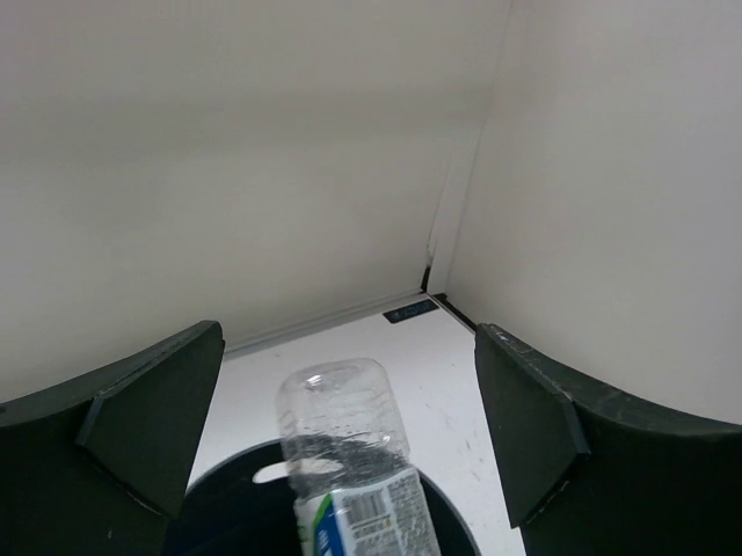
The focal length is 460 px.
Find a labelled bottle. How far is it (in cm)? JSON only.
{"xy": [359, 506], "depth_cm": 23.1}
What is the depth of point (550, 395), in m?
0.088
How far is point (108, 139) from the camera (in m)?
0.493
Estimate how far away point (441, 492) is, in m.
0.284
